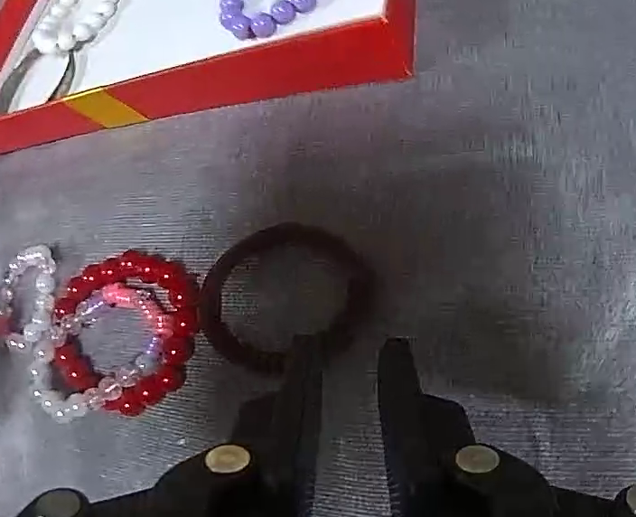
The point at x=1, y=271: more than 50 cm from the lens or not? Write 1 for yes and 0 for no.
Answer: 0
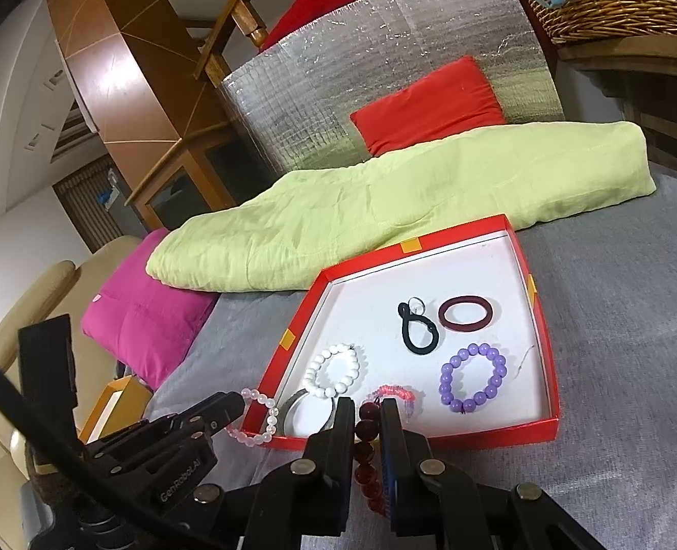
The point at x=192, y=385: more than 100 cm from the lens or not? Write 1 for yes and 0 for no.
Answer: 0
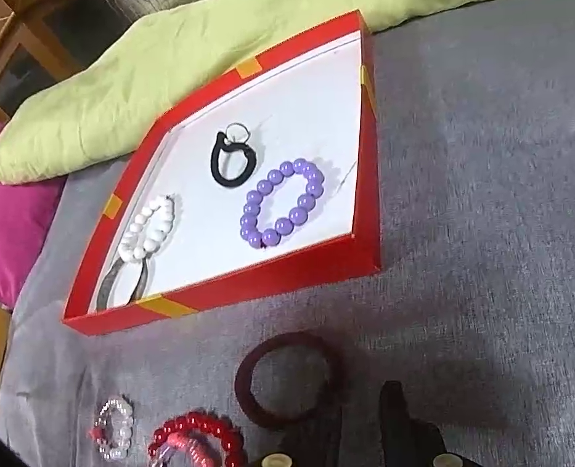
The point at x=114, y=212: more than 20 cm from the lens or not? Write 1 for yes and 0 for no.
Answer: 1
